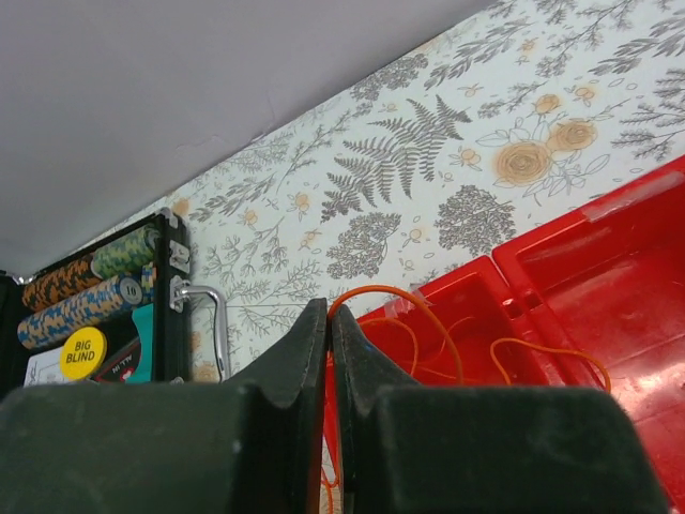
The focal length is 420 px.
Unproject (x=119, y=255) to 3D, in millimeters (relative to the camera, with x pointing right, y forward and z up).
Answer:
(-211, 410, 5)

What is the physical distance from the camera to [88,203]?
467mm

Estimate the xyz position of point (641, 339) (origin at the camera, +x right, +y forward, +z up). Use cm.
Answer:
(18.1, 24.4, -4.7)

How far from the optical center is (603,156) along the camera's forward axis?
298 millimetres

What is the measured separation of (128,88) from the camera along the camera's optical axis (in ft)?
1.224

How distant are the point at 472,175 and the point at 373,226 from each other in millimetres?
90

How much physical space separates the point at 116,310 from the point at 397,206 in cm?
27.8

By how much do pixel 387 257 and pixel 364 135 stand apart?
134mm

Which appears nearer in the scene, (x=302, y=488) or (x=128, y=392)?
(x=128, y=392)

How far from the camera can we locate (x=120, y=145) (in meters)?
0.418

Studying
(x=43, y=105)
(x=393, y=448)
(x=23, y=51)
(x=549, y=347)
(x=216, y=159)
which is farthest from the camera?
(x=216, y=159)

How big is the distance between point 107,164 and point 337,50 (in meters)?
0.262

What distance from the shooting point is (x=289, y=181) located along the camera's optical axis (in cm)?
41.8

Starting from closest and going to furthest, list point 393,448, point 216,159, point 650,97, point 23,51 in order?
point 393,448 → point 650,97 → point 23,51 → point 216,159

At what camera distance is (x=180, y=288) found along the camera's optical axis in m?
0.383

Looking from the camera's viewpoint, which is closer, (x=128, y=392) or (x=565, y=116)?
(x=128, y=392)

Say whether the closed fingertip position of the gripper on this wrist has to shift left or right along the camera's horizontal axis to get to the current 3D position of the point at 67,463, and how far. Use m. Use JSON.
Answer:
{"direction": "left", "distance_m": 0.018}

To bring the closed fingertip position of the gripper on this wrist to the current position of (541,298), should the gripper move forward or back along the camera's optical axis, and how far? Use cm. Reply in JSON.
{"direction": "forward", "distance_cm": 5.3}

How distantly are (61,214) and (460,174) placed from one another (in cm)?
43.0

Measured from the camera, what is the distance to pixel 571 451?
31 millimetres

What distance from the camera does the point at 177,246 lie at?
1.321 ft

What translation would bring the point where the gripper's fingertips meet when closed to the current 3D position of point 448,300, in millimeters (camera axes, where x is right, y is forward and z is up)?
(65, 82, -4)

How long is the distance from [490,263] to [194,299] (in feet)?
0.944

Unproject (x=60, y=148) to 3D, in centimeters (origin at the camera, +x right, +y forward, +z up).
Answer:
(-26.4, 40.1, 10.9)

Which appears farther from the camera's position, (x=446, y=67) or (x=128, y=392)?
(x=446, y=67)

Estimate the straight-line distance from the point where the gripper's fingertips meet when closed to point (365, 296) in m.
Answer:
0.185

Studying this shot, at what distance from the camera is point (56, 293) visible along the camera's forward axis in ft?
1.432
